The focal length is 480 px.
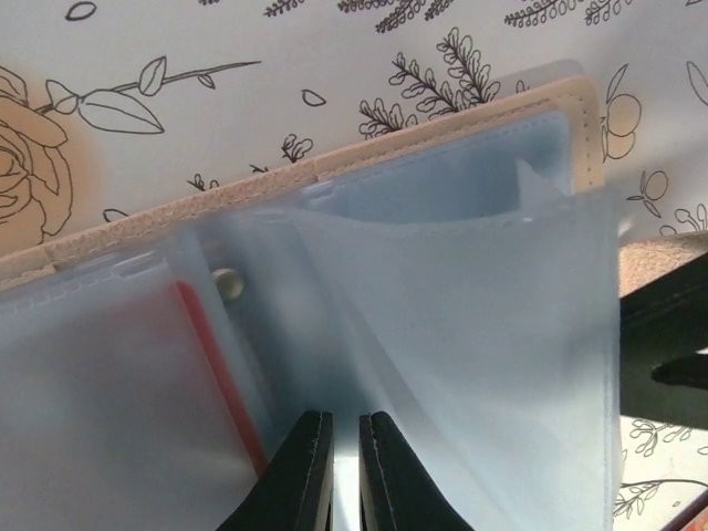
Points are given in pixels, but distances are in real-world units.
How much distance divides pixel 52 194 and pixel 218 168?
0.025m

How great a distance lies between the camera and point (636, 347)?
3.06 inches

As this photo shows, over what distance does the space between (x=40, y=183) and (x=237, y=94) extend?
0.033 metres

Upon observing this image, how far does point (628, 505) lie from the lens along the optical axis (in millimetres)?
145

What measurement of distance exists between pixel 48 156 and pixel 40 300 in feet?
0.071

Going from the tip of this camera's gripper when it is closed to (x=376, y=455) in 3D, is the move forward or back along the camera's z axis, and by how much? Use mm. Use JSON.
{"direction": "back", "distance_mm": 23}

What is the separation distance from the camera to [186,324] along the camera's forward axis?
7.9 cm

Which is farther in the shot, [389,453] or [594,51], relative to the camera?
[594,51]

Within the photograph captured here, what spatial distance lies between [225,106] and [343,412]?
0.064 meters

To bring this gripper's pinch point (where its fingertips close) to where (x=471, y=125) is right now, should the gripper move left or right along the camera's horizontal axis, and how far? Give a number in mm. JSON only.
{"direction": "right", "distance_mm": 23}

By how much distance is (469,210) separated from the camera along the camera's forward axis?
96mm

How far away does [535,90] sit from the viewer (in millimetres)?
94

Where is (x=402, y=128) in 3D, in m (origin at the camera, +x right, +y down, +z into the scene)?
(0.009, -0.025, 0.087)

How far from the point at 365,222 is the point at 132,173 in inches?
1.59

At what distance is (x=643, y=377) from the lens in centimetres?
8.1

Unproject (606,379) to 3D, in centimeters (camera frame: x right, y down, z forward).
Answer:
(4.5, 2.0, 8.6)

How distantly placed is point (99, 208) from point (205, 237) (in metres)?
0.017

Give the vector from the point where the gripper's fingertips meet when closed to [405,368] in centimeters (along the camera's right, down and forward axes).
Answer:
(1.2, -1.2, 0.9)

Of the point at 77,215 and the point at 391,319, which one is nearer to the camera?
the point at 77,215

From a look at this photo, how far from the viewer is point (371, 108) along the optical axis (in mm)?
84

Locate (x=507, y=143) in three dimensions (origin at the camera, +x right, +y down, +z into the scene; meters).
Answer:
(0.030, -0.024, 0.095)

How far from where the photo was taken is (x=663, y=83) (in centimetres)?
10.4

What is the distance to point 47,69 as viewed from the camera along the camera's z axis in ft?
0.219

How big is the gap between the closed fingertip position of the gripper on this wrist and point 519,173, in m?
0.063

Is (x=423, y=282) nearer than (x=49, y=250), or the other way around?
(x=49, y=250)
